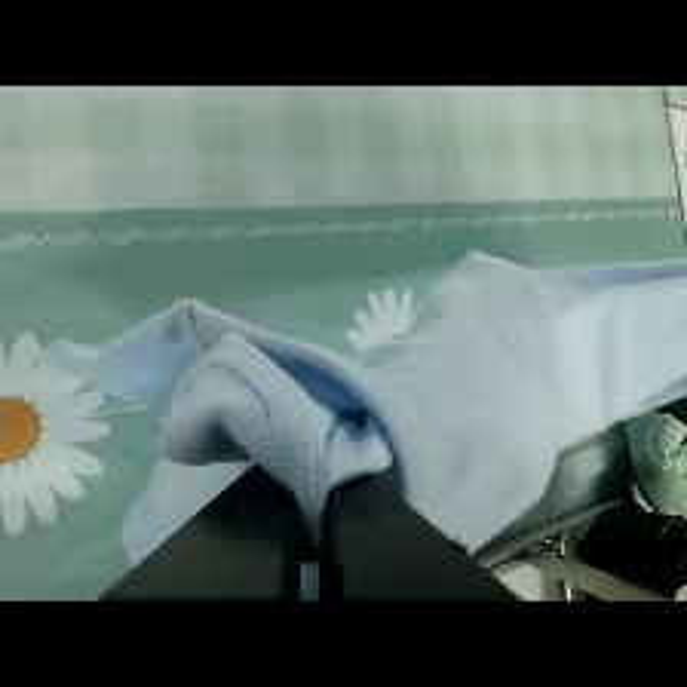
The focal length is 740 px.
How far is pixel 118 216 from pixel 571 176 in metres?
0.50

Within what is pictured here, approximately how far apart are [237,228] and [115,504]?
0.21m

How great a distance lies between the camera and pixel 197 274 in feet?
1.65

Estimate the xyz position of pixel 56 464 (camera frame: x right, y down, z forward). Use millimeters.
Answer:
(-154, 64, 432)

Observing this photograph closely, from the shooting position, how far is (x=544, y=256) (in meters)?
0.72

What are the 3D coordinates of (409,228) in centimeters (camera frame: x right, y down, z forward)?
(7.5, -10.7, 62.3)

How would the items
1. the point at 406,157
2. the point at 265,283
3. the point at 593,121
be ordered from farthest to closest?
the point at 593,121 → the point at 406,157 → the point at 265,283

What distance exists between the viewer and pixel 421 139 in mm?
641

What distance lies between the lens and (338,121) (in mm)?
591

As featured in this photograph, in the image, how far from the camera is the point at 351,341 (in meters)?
0.57

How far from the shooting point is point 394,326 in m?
0.60

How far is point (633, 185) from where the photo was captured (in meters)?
0.83

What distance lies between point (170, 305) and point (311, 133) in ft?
0.62

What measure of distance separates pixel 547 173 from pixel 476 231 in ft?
0.42

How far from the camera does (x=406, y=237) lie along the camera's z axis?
620 mm

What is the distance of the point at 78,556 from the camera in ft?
1.42

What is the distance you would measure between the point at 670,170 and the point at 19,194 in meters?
0.75

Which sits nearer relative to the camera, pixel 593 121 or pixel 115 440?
pixel 115 440

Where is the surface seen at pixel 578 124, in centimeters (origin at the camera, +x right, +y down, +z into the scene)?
(27.2, -24.4, 77.7)

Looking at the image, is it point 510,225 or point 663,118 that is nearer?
point 510,225

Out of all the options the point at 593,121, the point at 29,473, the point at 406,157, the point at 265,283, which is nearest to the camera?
the point at 29,473

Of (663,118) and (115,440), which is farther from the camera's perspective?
(663,118)

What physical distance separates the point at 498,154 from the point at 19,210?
0.45 metres
